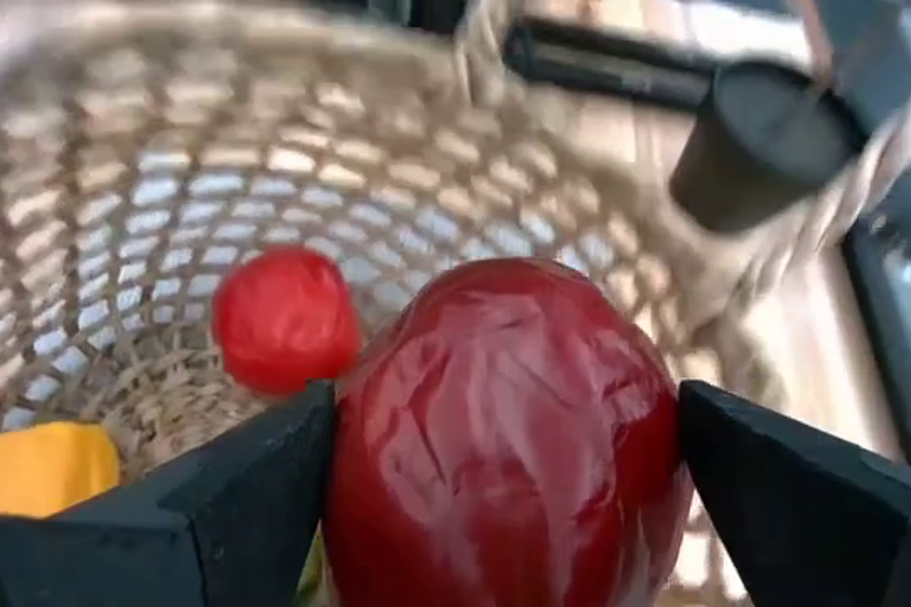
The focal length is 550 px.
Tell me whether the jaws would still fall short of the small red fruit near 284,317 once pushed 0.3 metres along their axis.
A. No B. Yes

A. No

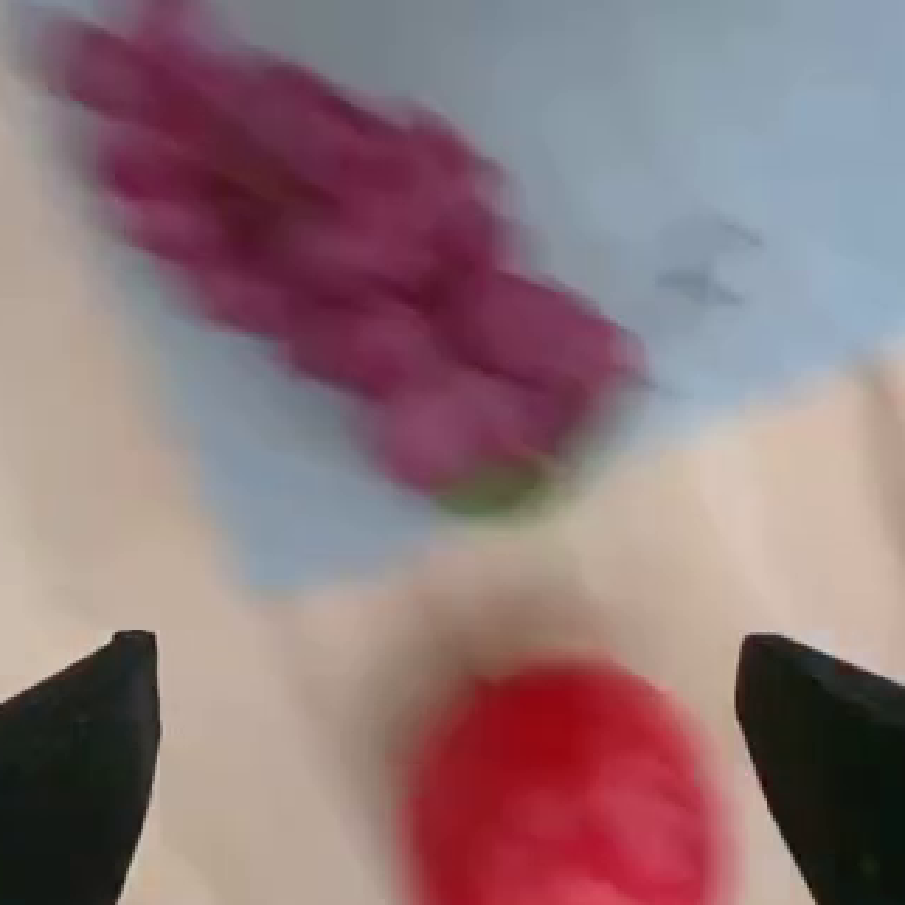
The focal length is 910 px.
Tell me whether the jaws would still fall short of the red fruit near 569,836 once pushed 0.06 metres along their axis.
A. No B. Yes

B. Yes

